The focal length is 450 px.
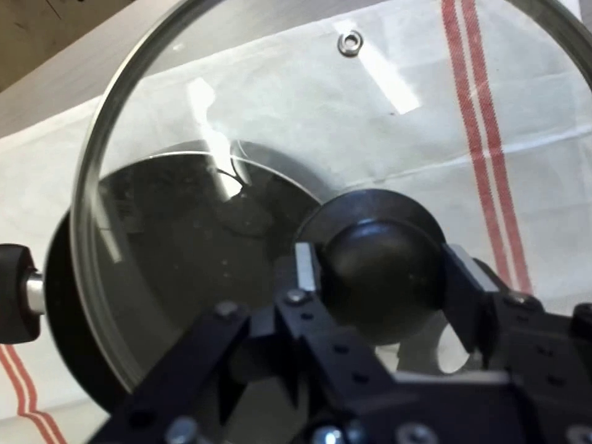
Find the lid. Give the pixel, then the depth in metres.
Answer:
(298, 116), 0.377 metres

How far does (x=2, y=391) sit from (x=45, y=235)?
8.32 inches

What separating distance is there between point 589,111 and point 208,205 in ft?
1.027

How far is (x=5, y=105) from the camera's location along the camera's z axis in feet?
1.321

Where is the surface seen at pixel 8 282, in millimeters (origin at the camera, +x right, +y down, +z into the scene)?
(-214, 45, 336)

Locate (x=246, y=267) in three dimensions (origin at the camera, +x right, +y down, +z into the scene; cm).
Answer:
(-2.3, 2.1, 20.6)

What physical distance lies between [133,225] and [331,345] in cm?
13.5

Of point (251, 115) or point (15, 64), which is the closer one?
point (251, 115)

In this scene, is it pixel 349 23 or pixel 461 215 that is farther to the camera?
pixel 461 215

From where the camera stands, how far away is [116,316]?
0.210m

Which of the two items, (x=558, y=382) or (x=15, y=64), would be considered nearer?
(x=558, y=382)

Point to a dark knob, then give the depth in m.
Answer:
(384, 277), 0.148 m

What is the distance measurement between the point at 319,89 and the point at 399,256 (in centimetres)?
25.1

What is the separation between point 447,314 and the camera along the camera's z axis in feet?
0.520

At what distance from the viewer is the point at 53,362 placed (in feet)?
1.601

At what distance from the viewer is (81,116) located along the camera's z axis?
1.305 ft

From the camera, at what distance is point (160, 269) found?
0.206 meters

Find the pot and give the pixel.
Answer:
[73, 333]

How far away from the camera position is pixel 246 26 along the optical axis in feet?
1.179

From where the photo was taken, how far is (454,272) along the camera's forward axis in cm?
15.2
